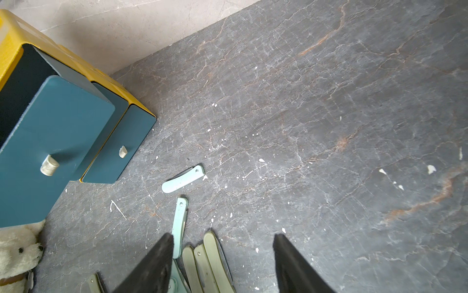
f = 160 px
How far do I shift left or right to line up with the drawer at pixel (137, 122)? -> 7.7 in to the left
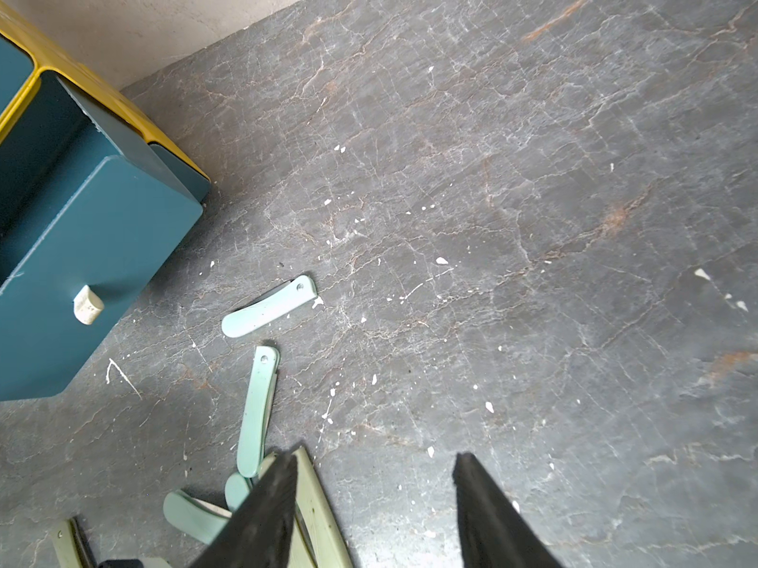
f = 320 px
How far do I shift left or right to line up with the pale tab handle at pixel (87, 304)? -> 7.4 in to the left
